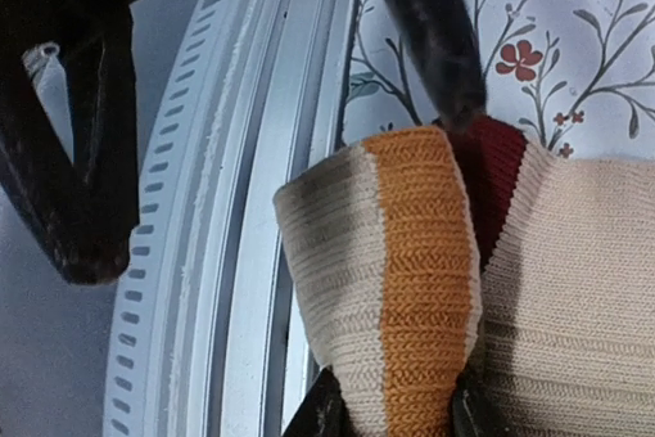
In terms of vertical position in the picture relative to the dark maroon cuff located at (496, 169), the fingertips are further down.
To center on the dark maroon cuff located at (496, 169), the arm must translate right.
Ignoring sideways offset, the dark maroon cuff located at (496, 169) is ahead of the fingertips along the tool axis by 0.034 m.
